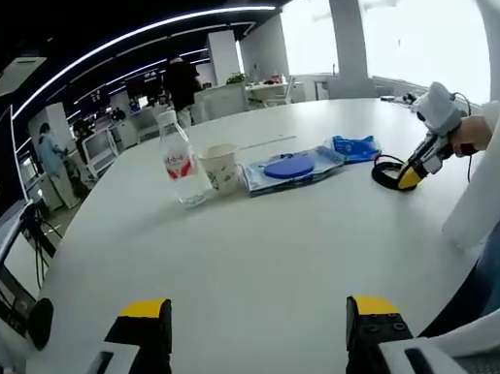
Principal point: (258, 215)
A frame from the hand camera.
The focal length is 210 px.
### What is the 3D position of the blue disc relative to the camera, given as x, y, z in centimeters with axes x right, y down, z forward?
[7.7, -9.0, 40.9]

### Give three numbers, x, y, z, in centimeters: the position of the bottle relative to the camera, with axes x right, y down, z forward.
[-13.0, -8.4, 31.4]

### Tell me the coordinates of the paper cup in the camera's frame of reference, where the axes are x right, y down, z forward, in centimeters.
[-6.8, -8.0, 33.9]

